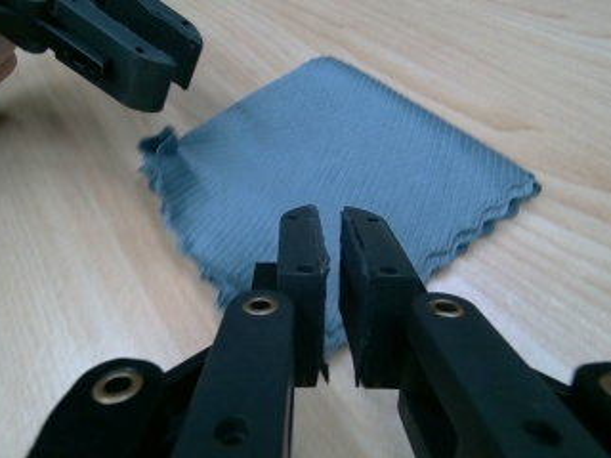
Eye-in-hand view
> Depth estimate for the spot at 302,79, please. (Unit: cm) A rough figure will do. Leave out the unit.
22
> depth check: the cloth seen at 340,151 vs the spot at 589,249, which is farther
cloth seen at 340,151
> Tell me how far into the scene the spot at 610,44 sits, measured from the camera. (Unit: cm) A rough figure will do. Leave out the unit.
22
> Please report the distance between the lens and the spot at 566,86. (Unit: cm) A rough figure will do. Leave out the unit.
20
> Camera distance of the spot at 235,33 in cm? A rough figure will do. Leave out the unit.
27
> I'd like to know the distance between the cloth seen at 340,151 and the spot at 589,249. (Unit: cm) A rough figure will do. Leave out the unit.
10
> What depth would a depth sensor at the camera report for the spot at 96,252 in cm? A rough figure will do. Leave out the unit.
17
